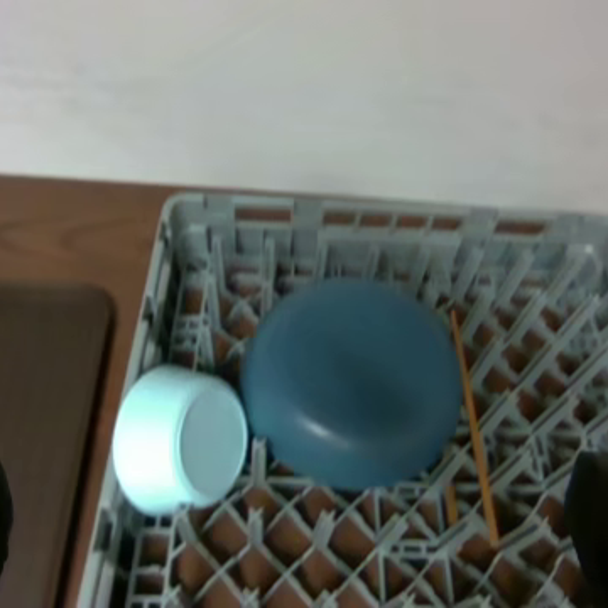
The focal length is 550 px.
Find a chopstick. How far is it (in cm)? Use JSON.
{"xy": [490, 521], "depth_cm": 46.4}
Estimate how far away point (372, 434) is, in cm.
43.0
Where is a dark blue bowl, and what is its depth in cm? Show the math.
Location: (352, 380)
Opposite edges: (244, 399), (458, 368)
Span in pixels = sqrt((458 - 244)^2 + (399 - 368)^2) = 216 px
Physical span ≈ 18.4 cm
Distance = focal length * physical span / span in pixels = 550 * 18.4 / 216 = 46.9 cm
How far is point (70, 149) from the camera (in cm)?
68.4
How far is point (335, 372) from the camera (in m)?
0.45
